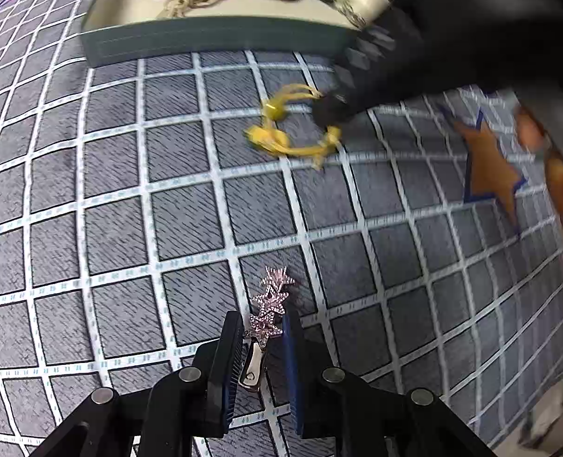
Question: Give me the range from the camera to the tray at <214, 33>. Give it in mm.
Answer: 164 millimetres.

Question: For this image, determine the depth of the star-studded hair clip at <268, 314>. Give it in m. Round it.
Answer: 0.14 metres.

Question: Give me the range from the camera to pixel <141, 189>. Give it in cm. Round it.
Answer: 15 centimetres.

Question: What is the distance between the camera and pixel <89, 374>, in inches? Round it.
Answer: 4 inches.

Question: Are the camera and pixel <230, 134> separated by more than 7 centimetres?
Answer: Yep.

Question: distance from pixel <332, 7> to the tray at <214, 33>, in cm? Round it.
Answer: 17 centimetres.

